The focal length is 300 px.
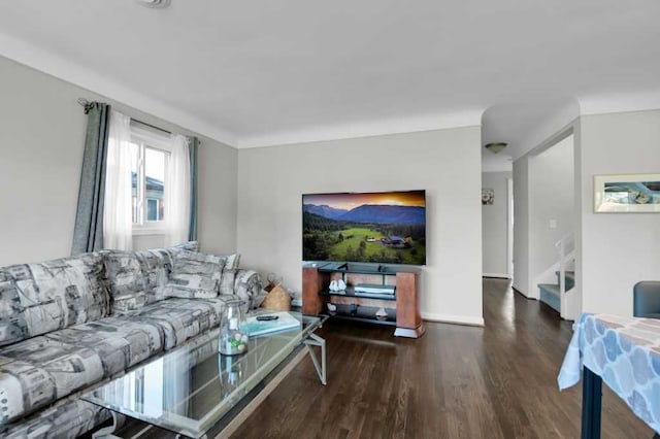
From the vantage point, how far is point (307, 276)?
11.7ft

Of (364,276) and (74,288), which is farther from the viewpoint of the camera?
(364,276)

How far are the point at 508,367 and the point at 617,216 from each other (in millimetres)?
1980

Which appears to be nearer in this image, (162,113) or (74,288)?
(74,288)

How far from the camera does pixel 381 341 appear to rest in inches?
117

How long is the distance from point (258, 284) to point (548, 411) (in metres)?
2.51

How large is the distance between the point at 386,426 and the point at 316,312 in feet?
6.09

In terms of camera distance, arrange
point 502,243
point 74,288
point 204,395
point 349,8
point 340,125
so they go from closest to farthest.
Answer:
point 204,395 < point 349,8 < point 74,288 < point 340,125 < point 502,243

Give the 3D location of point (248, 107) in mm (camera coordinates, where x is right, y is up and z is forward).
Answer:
(-918, 1253, 3336)

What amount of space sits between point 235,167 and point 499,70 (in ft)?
11.5

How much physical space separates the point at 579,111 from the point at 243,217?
168 inches

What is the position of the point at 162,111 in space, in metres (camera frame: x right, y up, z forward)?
(-1.82, 1.17, 3.24)

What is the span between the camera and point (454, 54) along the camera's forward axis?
7.37 feet

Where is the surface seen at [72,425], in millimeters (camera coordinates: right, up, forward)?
(-1292, -1033, 1495)

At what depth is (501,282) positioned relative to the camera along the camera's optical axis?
19.4 feet

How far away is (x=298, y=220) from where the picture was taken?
4203 millimetres

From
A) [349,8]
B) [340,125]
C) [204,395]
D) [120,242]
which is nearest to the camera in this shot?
[204,395]

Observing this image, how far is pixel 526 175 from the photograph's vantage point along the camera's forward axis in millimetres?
4660

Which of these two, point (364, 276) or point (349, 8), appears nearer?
point (349, 8)

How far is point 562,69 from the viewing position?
2.47 meters

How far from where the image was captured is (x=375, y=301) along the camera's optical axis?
363 centimetres

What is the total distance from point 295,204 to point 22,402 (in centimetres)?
317

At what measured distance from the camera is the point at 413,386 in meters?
2.12
